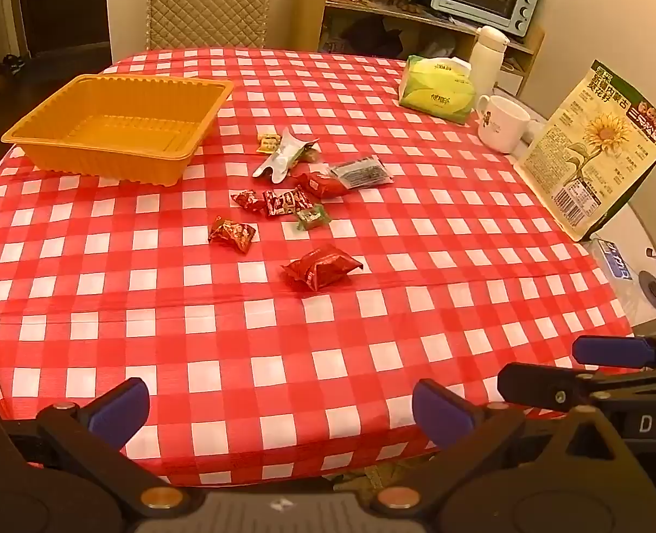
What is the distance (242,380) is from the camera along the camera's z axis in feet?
1.065

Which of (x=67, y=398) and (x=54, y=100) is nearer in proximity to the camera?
(x=67, y=398)

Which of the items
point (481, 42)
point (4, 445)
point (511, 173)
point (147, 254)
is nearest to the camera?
point (4, 445)

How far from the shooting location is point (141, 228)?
1.337ft

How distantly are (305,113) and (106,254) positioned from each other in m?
0.396

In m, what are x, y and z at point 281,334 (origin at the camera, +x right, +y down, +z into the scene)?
(-0.041, 0.061, 0.358)

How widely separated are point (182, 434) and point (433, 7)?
148.9 cm

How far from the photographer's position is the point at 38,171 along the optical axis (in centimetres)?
43.2

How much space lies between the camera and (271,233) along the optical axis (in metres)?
0.438

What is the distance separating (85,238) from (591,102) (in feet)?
2.468

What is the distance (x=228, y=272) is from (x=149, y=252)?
0.291 ft

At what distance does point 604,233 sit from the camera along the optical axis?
55.1 cm

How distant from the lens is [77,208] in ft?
1.332

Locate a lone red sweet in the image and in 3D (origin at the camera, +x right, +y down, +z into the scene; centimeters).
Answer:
[232, 234], at (-9.7, -3.3, 40.5)

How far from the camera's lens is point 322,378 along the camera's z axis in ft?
1.117

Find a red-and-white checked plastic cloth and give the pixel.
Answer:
(237, 342)

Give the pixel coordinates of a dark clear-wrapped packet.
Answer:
(360,173)

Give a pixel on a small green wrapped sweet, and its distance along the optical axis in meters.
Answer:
(312, 218), 0.446 meters

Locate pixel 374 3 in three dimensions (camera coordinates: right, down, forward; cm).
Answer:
(17.8, -87.6, 114.2)

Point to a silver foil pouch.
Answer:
(284, 157)

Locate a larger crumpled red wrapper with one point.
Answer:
[322,268]

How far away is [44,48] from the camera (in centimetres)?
231.0

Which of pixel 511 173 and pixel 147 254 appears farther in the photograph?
pixel 511 173
